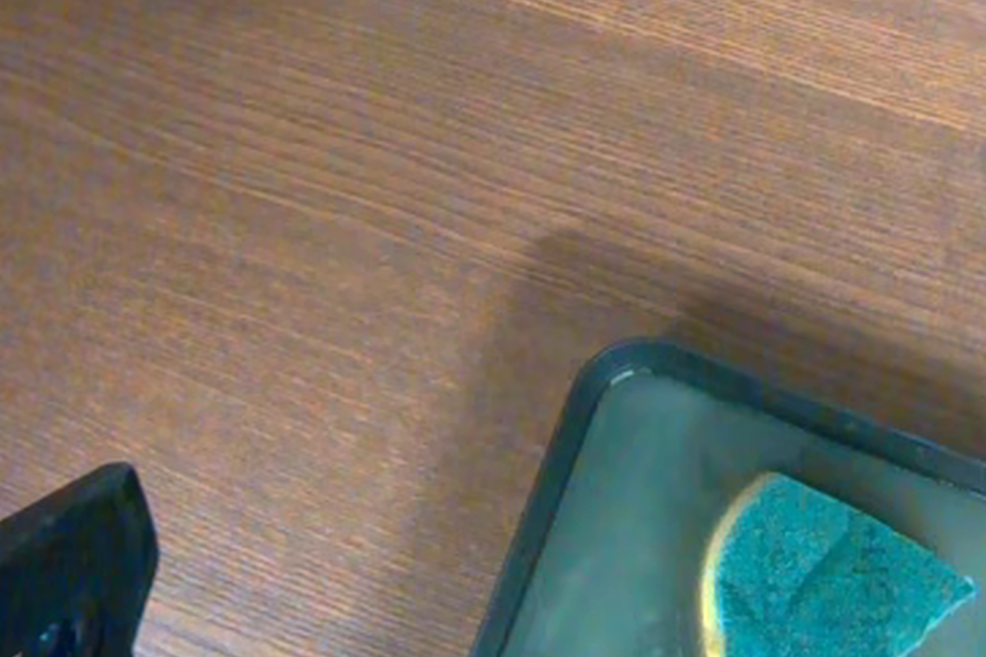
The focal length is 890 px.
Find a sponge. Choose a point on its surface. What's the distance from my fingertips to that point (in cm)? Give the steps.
Where the fingertips would meet: at (582, 510), depth ~ 9.5 cm
Sponge: at (827, 593), depth ~ 26.6 cm
Ahead = object depth - fingertip depth = 26.6 - 9.5 = 17.1 cm
Right of the fingertips ~ 7.2 cm
Down from the fingertips ~ 8.6 cm
Straight-line distance = sqrt(ahead**2 + right**2 + down**2) = sqrt(17.1**2 + 7.2**2 + 8.6**2) = 20.5 cm
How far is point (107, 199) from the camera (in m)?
0.337
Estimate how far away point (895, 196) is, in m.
0.324
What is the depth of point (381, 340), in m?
0.317
